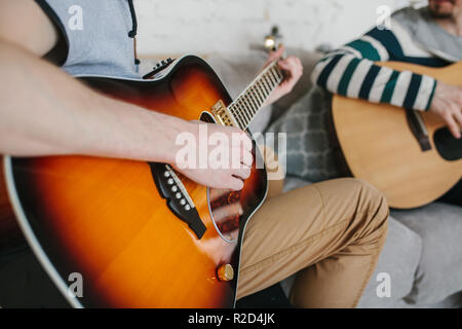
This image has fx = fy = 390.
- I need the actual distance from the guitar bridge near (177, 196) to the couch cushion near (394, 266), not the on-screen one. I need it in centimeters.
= 65.4
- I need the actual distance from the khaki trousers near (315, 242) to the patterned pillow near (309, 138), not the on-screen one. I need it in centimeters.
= 48.9
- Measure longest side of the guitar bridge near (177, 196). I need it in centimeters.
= 14.9
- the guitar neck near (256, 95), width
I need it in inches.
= 2.2
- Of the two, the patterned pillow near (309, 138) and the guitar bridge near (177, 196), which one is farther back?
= patterned pillow
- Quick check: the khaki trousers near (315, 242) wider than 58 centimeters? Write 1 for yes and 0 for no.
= 0
